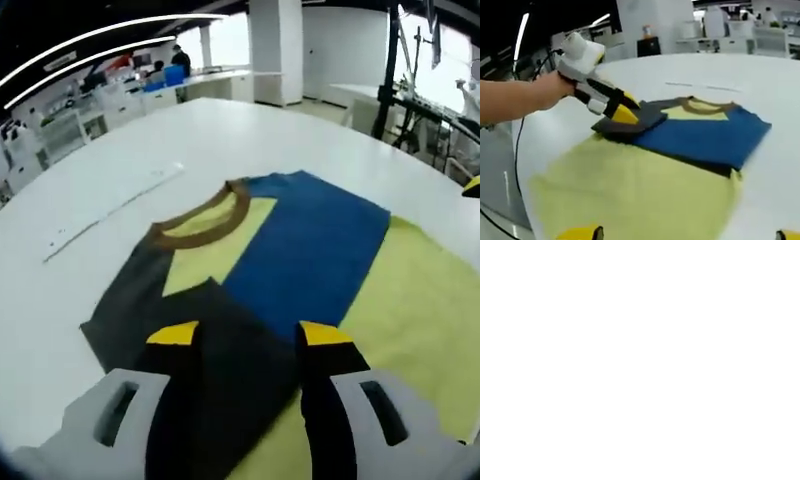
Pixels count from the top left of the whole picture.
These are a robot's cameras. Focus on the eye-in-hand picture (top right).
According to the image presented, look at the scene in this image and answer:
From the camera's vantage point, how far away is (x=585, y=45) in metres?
0.294

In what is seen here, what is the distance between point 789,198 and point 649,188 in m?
0.189

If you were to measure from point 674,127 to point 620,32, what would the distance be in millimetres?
3947

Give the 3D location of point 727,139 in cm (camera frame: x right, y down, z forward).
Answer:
(14.1, 3.1, 27.5)

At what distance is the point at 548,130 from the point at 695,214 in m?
0.585

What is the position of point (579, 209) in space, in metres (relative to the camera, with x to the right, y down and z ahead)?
(-0.100, 0.132, 0.253)

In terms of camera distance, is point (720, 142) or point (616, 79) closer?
point (720, 142)

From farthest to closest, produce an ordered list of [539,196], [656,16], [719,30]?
1. [656,16]
2. [719,30]
3. [539,196]

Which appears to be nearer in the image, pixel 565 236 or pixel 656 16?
pixel 565 236

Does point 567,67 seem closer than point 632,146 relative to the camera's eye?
Yes

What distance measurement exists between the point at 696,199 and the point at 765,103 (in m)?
0.293

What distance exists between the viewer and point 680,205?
0.675 ft

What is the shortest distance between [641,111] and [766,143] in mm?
298

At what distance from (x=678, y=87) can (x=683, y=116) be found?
0.639 ft

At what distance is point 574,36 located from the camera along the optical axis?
27.7 centimetres

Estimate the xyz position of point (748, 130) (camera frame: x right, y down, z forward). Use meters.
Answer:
(0.185, 0.014, 0.279)

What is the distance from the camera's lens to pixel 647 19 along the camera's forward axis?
2964 mm

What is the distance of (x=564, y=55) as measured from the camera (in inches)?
11.52

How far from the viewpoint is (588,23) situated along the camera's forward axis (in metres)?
4.910

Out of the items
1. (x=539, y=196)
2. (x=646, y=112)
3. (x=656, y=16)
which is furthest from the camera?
(x=656, y=16)

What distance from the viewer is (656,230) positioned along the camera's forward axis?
18.6cm

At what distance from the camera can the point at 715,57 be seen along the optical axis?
0.821m

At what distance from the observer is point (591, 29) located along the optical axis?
4.960 metres
